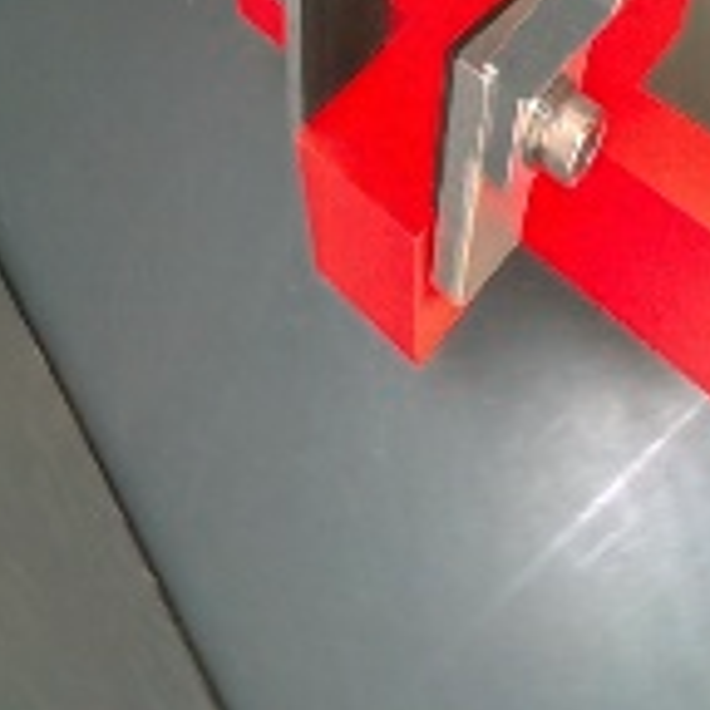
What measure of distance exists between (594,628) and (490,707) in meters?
0.04

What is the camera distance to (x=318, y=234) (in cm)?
17.8

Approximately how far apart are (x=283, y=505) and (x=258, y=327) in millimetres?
48

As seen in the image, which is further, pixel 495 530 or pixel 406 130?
pixel 495 530

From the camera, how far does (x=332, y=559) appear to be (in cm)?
26.8

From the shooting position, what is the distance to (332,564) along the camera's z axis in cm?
26.8

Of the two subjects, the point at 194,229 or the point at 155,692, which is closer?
the point at 155,692

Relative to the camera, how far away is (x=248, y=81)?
10.90 inches

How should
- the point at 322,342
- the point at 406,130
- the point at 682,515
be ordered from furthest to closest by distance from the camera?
1. the point at 322,342
2. the point at 682,515
3. the point at 406,130

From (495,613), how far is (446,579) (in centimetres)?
1.8

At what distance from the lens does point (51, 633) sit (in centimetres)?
25.2

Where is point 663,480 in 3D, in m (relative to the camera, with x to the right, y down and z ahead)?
(0.098, 0.030, 0.245)

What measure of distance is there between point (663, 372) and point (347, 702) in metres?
0.13

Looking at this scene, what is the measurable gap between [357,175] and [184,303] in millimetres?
140

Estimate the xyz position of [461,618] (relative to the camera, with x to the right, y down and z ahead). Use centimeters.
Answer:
(3.5, 6.6, 25.9)

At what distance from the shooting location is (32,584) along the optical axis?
0.835 ft

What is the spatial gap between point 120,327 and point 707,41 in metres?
0.21

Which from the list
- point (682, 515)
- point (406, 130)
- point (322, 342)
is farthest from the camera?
point (322, 342)

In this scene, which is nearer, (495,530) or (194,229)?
(495,530)

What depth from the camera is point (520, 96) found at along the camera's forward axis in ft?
0.39

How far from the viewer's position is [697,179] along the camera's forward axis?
150 millimetres

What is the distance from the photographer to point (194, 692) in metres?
0.27

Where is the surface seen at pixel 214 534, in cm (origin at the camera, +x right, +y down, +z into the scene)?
(-5.0, 4.8, 27.8)
